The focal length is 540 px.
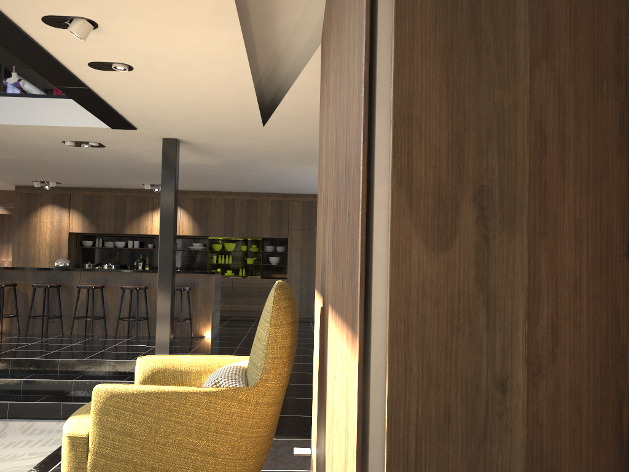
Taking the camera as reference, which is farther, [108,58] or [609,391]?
[108,58]

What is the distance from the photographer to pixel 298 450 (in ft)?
11.3

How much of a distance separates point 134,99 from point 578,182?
469cm

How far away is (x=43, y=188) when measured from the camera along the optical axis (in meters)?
11.4

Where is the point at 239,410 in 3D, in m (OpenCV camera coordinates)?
(-0.30, 0.68, 2.21)

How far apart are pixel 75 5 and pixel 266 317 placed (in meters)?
2.31

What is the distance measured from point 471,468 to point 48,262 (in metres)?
11.8

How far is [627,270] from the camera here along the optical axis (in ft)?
3.92

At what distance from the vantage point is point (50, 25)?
3.54m

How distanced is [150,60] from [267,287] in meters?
7.78

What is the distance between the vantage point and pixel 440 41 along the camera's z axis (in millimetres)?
1198

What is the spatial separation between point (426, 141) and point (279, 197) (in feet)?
34.5

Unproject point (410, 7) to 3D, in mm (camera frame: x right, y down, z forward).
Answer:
(212, -519, 1199)

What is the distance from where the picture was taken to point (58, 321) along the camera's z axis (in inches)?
335

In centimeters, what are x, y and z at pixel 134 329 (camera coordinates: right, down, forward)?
(-283, 135, 856)

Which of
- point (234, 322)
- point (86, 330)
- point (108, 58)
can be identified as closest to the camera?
point (108, 58)

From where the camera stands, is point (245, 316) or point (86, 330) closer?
point (86, 330)

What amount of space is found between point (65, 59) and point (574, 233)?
4076 mm

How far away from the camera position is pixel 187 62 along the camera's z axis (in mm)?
4153

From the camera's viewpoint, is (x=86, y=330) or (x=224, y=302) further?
(x=224, y=302)

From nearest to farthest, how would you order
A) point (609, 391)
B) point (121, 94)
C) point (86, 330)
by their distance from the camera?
point (609, 391) < point (121, 94) < point (86, 330)

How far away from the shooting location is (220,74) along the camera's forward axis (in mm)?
4377

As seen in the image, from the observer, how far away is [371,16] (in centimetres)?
132
